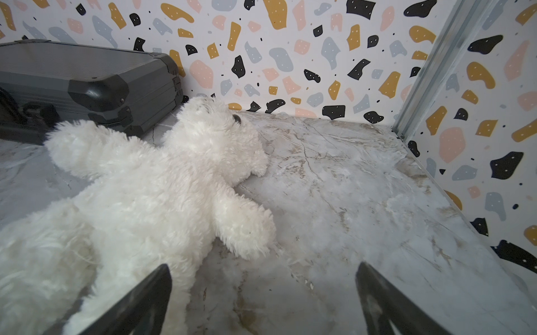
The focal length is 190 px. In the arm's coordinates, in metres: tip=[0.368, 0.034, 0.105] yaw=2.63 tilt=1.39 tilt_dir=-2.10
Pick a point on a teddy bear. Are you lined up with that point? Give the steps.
Teddy bear: pixel (159, 188)
Spot straight below the gripper: (254, 331)
Error right in the picture ≈ -0.082 m
Error up in the picture ≈ 0.068 m
Picture right, in the arm's axes = (cos(yaw), sin(yaw)) = (cos(2.63), sin(2.63)) = (-0.872, 0.490)
Picture up, in the arm's axes = (-sin(yaw), cos(yaw)) = (-0.490, -0.872)
Move = error right * picture right + error up * picture up = -0.082 * (-0.872, 0.490) + 0.068 * (-0.490, -0.872) = (0.038, -0.099) m
New position = tip + move = (0.368, 0.034) + (0.038, -0.099) = (0.406, -0.065) m
Distance to move = sqrt(0.038^2 + (-0.099)^2) = 0.106 m
Lined up (within 0.02 m)? 0.106 >= 0.02, so no
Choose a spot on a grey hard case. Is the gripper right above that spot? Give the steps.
Grey hard case: pixel (73, 84)
Spot straight below the gripper: (254, 331)
Error right in the picture ≈ -0.253 m
Error up in the picture ≈ 0.222 m
Picture right, in the arm's axes = (cos(yaw), sin(yaw)) = (cos(2.63), sin(2.63)) = (-0.872, 0.490)
Picture up, in the arm's axes = (-sin(yaw), cos(yaw)) = (-0.490, -0.872)
Move = error right * picture right + error up * picture up = -0.253 * (-0.872, 0.490) + 0.222 * (-0.490, -0.872) = (0.112, -0.318) m
New position = tip + move = (0.368, 0.034) + (0.112, -0.318) = (0.480, -0.284) m
Distance to move = sqrt(0.112^2 + (-0.318)^2) = 0.337 m
Lined up (within 0.02 m)? 0.337 >= 0.02, so no
